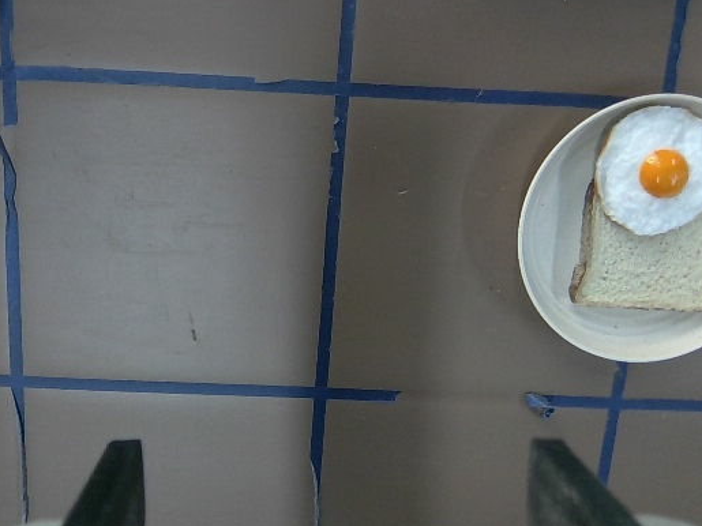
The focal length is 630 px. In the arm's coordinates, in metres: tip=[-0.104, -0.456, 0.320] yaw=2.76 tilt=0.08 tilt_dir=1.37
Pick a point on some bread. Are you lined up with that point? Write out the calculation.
Bread: pixel (624, 270)
Going straight down, the gripper lands at: (291, 223)
Error right in the image ≈ 0.250 m
Error up in the image ≈ -0.037 m
Image right, in the arm's axes = (cos(yaw), sin(yaw)) = (cos(2.76), sin(2.76)) = (-0.928, 0.372)
Image up, in the arm's axes = (-sin(yaw), cos(yaw)) = (-0.372, -0.928)
Move = error right * image right + error up * image up = 0.250 * (-0.928, 0.372) + (-0.037) * (-0.372, -0.928) = (-0.218, 0.127) m
New position = tip + move = (-0.104, -0.456) + (-0.218, 0.127) = (-0.322, -0.329) m
Length of the move = sqrt((-0.218)^2 + 0.127^2) = 0.252 m
Lined up (within 0.02 m)? 0.252 >= 0.02, so no
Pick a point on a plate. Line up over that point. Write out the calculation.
Plate: pixel (619, 334)
Going straight down, the gripper lands at: (291, 223)
Error right in the image ≈ 0.257 m
Error up in the image ≈ -0.092 m
Image right, in the arm's axes = (cos(yaw), sin(yaw)) = (cos(2.76), sin(2.76)) = (-0.928, 0.372)
Image up, in the arm's axes = (-sin(yaw), cos(yaw)) = (-0.372, -0.928)
Move = error right * image right + error up * image up = 0.257 * (-0.928, 0.372) + (-0.092) * (-0.372, -0.928) = (-0.204, 0.181) m
New position = tip + move = (-0.104, -0.456) + (-0.204, 0.181) = (-0.308, -0.275) m
Length of the move = sqrt((-0.204)^2 + 0.181^2) = 0.273 m
Lined up to begin with (within 0.02 m)? 0.273 >= 0.02, so no
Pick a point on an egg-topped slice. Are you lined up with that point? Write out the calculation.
Egg-topped slice: pixel (654, 164)
Going straight down, the gripper lands at: (291, 223)
Error right in the image ≈ 0.257 m
Error up in the image ≈ 0.045 m
Image right, in the arm's axes = (cos(yaw), sin(yaw)) = (cos(2.76), sin(2.76)) = (-0.928, 0.372)
Image up, in the arm's axes = (-sin(yaw), cos(yaw)) = (-0.372, -0.928)
Move = error right * image right + error up * image up = 0.257 * (-0.928, 0.372) + 0.045 * (-0.372, -0.928) = (-0.255, 0.054) m
New position = tip + move = (-0.104, -0.456) + (-0.255, 0.054) = (-0.359, -0.402) m
Length of the move = sqrt((-0.255)^2 + 0.054^2) = 0.261 m
Lined up (within 0.02 m)? 0.261 >= 0.02, so no
